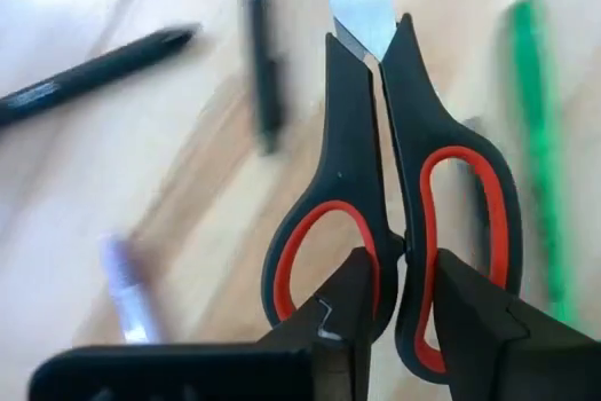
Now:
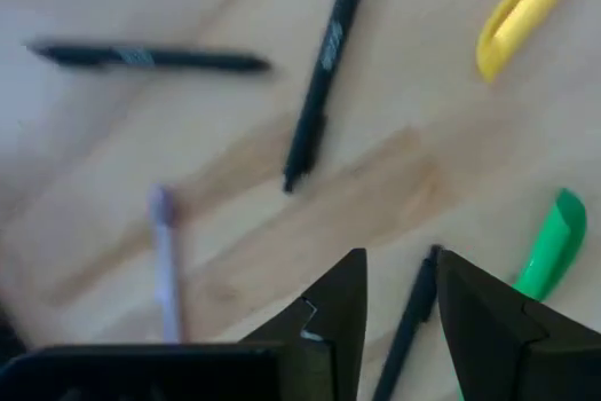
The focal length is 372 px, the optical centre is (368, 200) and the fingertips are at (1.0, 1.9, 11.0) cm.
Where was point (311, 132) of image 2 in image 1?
[269, 76]
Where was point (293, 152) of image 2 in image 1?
[261, 107]
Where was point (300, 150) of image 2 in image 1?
[267, 102]
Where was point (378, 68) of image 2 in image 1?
out of view
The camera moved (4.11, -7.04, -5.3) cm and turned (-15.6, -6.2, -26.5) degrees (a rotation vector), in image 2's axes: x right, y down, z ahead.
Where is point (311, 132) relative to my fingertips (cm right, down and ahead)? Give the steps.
Match in image 1: (269, 76)
Lens distortion: small
Corrected for the turn = (269, 76) rotated by (15.6, 6.2, 26.5) degrees = (397, -73)
Parallax in y = -73 - 132 = -205 px
Pixels from centre = -73 - 200 = -273 px
Depth = (focal length × move down - pixels from centre × move ahead) / parallax = (372 × (-7.04) - (-273) × (-5.3)) / (-205) = (-2618.88 - 1446.9) / (-205) = -4065.78 / (-205) = 19.8 cm
Right of the camera = (x - centre x) × depth / focal length = (311 - 368) × 19.8 / 372 = -3.0 cm
Down from the camera = (y - centre y) × depth / focal length = (132 - 200) × 19.8 / 372 = -3.6 cm
From the fingertips = (right, down, depth) - fingertips = (-3.0, -3.6, 19.8) - (1.0, 1.9, 11.0) = (-4.0, -5.5, 8.8) cm
Would closing now pinch that exact spot? no
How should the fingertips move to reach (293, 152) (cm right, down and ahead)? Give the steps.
Match in image 1: (261, 107)
Lens distortion: small
Corrected for the turn = (261, 107) rotated by (15.6, 6.2, 26.5) degrees = (374, -40)
Parallax in y = -40 - 152 = -192 px
Pixels from centre = -40 - 200 = -240 px
Depth = (focal length × move down - pixels from centre × move ahead) / parallax = (372 × (-7.04) - (-240) × (-5.3)) / (-192) = (-2618.88 - 1272) / (-192) = -3890.88 / (-192) = 20.3 cm
Right of the camera = (x - centre x) × depth / focal length = (293 - 368) × 20.3 / 372 = -4.1 cm
Down from the camera = (y - centre y) × depth / focal length = (152 - 200) × 20.3 / 372 = -2.6 cm
From the fingertips = (right, down, depth) - fingertips = (-4.1, -2.6, 20.3) - (1.0, 1.9, 11.0) = (-5.1, -4.5, 9.3) cm
Would closing now pinch that exact spot? no
